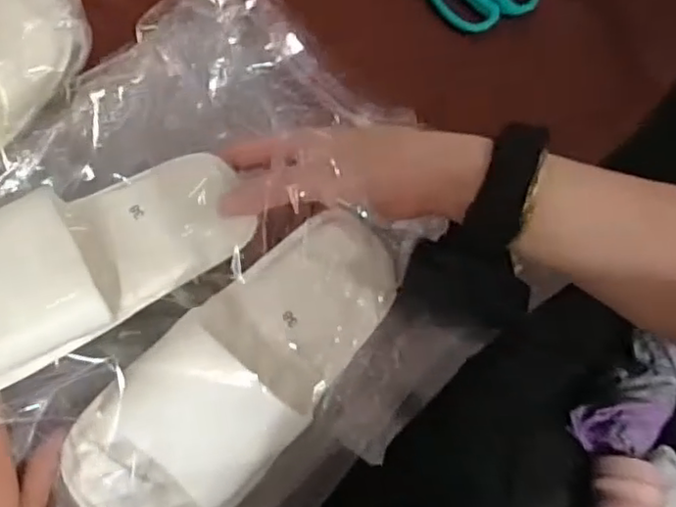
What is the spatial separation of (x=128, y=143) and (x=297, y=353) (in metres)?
0.183

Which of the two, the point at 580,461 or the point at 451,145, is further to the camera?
the point at 580,461

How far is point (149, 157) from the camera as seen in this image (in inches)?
17.00

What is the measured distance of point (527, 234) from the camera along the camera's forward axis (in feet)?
1.261

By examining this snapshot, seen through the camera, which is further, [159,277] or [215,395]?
[159,277]

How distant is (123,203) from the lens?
0.386 meters

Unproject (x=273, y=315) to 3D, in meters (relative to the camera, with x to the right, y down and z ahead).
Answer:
(-0.041, 0.037, 0.387)

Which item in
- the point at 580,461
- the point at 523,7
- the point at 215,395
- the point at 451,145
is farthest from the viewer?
the point at 580,461

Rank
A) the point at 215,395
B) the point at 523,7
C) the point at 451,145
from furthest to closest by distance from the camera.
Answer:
the point at 523,7 > the point at 451,145 > the point at 215,395

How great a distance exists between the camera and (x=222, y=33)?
458 mm

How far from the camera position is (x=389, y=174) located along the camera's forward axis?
376 millimetres

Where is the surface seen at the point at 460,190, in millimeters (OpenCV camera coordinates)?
(60, -33, 379)

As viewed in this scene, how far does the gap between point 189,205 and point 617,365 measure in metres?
0.593

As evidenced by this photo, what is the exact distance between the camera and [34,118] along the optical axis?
38.6cm

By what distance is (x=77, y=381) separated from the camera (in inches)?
13.64

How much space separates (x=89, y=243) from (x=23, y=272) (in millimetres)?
58

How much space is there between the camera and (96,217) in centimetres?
37.6

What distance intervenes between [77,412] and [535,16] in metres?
0.471

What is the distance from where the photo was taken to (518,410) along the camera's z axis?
2.691 ft

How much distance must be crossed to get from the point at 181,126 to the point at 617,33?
359mm

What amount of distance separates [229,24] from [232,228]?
16.3 cm

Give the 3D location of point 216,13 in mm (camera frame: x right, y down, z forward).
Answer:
(-89, -169, 454)

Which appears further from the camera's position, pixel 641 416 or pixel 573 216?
pixel 641 416
